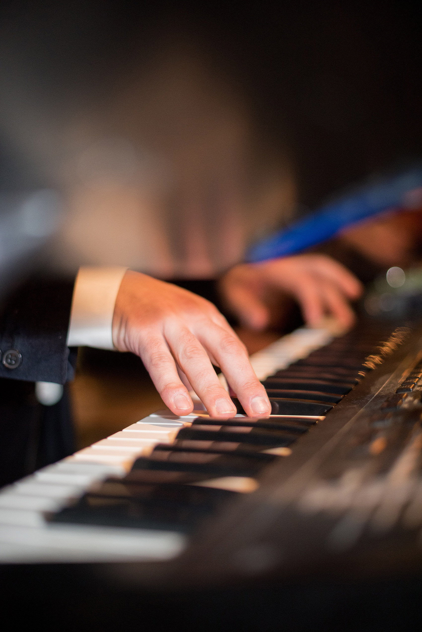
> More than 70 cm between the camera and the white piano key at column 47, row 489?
No.
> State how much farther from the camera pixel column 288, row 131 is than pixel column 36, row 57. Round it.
That's about 27 cm.
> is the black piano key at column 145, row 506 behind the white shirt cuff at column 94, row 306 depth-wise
No.
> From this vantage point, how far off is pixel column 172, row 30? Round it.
I'd say 71 cm.
